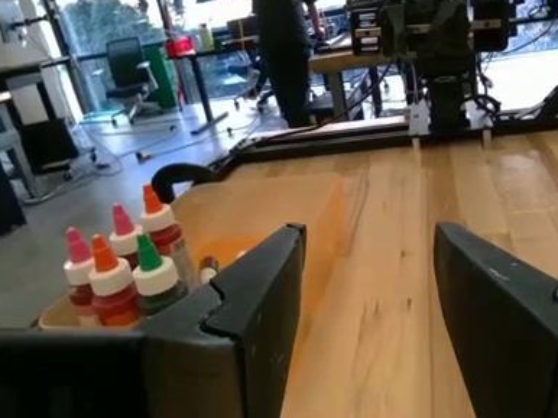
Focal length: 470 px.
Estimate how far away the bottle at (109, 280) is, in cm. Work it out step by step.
Real size ~ 2.6 cm
Endpoints: (91, 283), (132, 277)
Size in pixels = sqrt((132 - 91)**2 + (283 - 277)**2) = 41 px
Distance = focal length * real size / size in pixels = 470 * 2.6 / 41 = 29.8 cm
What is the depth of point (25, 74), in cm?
366.5
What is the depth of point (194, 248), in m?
0.540
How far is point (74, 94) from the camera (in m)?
4.792
